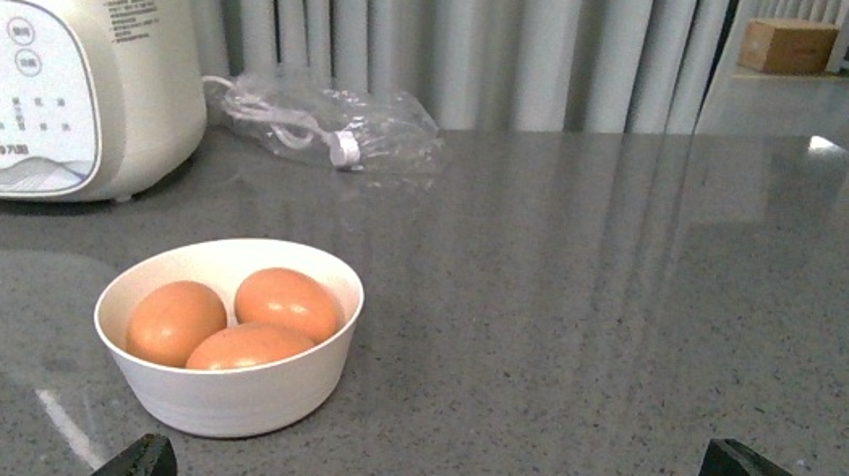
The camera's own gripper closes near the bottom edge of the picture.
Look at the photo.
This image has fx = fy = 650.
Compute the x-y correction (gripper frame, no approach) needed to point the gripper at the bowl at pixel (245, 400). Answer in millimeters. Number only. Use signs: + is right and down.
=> [-59, 90]
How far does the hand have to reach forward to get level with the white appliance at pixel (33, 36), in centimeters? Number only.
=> 36.3
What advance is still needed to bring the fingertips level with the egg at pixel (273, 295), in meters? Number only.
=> 0.194
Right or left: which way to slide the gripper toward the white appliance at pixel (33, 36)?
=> left
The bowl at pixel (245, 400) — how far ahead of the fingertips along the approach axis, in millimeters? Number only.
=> 129
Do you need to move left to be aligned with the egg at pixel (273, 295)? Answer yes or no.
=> Yes
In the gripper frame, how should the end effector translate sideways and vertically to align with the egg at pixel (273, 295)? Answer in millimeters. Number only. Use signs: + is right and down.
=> [-56, 78]
